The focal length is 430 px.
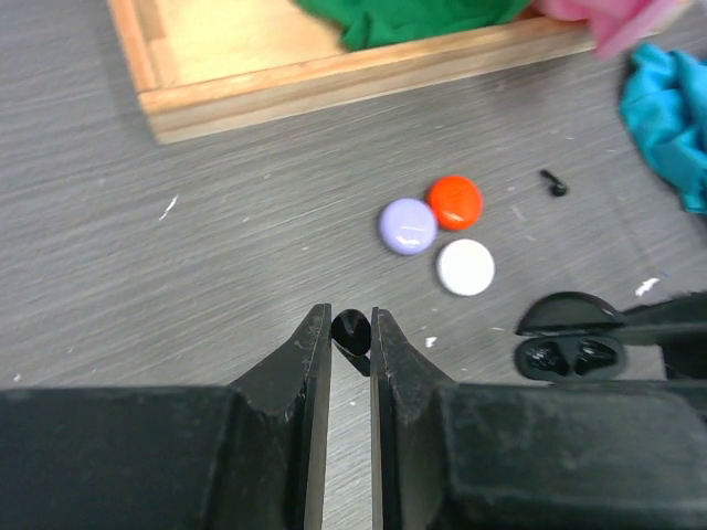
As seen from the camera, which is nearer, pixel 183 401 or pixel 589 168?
pixel 183 401

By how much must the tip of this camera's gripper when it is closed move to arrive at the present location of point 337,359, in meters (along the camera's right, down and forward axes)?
(-0.011, 0.057, 0.196)

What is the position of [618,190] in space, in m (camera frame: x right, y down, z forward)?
(0.272, -0.078, 0.441)

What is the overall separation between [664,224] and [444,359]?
0.28m

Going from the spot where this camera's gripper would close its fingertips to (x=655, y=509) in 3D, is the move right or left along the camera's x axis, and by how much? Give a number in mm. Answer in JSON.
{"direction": "right", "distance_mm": 23}

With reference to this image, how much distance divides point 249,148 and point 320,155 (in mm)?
62

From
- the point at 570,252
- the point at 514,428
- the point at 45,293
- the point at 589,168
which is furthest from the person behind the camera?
the point at 589,168

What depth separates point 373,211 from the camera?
14.99 inches

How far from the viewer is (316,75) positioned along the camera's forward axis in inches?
13.46

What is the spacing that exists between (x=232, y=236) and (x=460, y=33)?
0.27 meters

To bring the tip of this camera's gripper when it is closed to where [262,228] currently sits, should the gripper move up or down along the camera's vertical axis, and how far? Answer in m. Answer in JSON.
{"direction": "up", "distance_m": 0.049}

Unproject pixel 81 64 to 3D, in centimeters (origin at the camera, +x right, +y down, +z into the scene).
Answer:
(-22.7, -16.8, 35.7)

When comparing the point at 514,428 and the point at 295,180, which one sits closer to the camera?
the point at 514,428

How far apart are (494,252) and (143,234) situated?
300 millimetres

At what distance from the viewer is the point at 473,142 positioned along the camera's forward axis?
16.42 inches

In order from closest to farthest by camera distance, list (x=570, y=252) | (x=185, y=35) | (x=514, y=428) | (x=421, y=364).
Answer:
(x=514, y=428)
(x=421, y=364)
(x=185, y=35)
(x=570, y=252)

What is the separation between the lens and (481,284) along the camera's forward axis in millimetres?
368

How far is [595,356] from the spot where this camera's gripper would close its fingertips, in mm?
121

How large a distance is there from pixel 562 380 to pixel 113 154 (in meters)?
0.35

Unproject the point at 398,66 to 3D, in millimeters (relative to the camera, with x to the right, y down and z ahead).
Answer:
(38, -171, 369)

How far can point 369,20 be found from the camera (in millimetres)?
375

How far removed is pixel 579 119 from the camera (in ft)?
1.48

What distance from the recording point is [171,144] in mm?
357

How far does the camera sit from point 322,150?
1.258 ft

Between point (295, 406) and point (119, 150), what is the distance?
0.35 metres

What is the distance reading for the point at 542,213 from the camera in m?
0.42

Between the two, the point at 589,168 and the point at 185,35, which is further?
the point at 589,168
